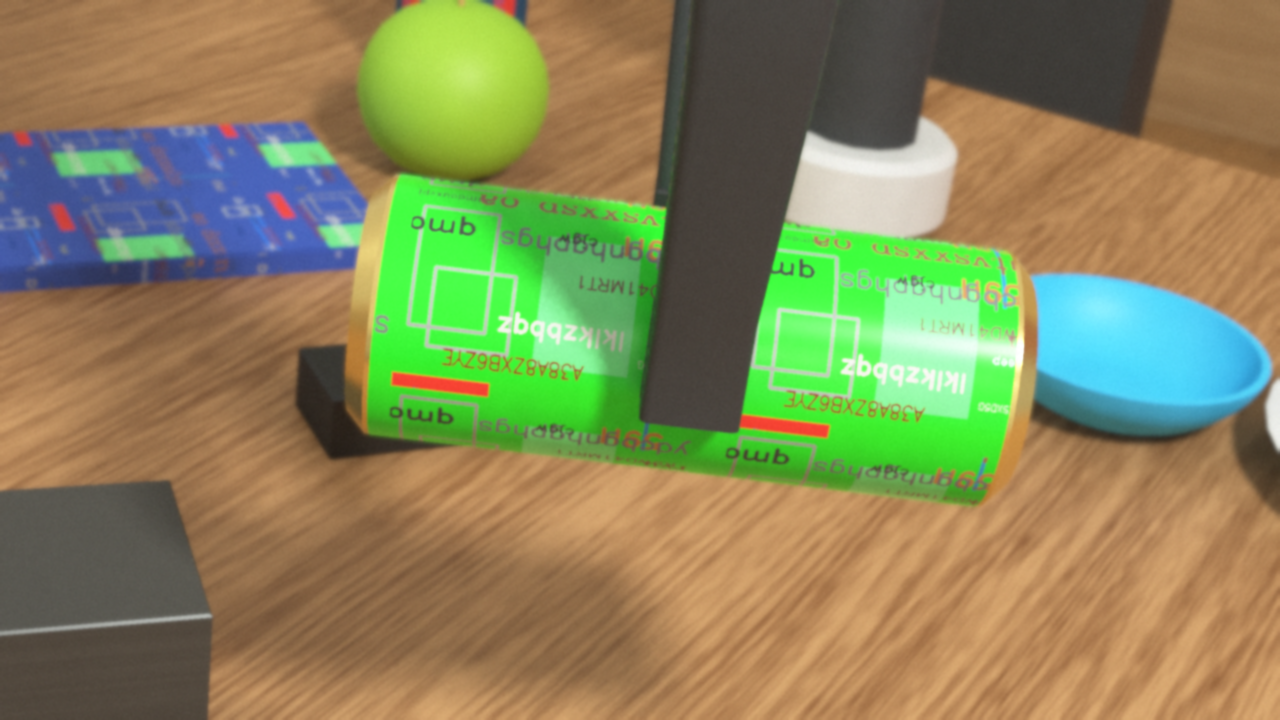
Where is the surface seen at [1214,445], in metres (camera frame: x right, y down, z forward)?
(0.201, 0.030, 0.761)

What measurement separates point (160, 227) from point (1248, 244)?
46.1 centimetres

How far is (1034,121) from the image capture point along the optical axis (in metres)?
1.05

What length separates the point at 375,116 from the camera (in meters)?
0.86

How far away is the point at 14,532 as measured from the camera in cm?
50.5

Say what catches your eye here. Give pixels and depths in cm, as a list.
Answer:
- can (571, 325): 41.8 cm

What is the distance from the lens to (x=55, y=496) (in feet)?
1.71

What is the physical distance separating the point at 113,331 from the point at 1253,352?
39.8 centimetres

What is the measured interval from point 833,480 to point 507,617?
19.5 centimetres

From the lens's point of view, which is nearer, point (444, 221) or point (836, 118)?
point (444, 221)

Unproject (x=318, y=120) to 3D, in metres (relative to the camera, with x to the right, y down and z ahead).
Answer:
(-0.137, -0.102, 0.931)

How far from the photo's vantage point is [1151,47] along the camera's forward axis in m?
1.97

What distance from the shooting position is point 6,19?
99.5cm

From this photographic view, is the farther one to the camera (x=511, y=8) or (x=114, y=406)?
(x=511, y=8)

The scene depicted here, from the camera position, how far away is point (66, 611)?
479mm

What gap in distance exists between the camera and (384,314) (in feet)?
1.37

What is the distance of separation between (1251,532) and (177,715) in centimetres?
37.2

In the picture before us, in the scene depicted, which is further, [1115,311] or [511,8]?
[511,8]
